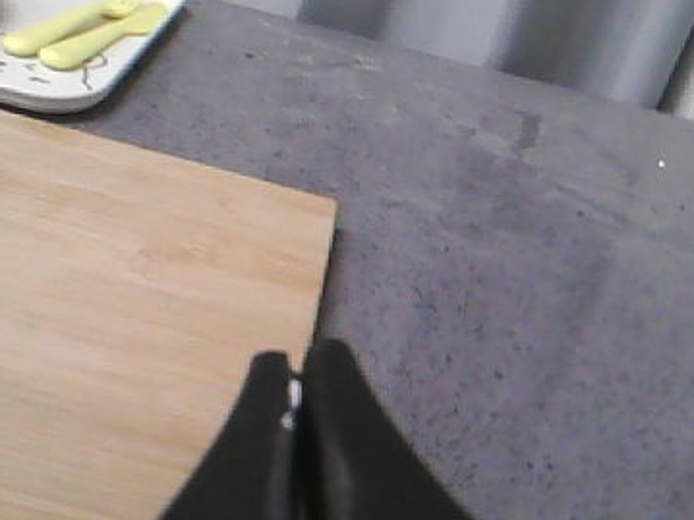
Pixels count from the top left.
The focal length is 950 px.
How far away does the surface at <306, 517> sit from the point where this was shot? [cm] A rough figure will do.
9
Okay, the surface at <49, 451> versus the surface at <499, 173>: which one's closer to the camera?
surface at <49, 451>
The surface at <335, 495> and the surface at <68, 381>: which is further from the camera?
surface at <68, 381>
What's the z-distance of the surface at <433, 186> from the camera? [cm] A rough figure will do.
54
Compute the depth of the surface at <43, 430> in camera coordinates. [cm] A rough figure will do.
28
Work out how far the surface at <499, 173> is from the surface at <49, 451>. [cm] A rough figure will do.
37
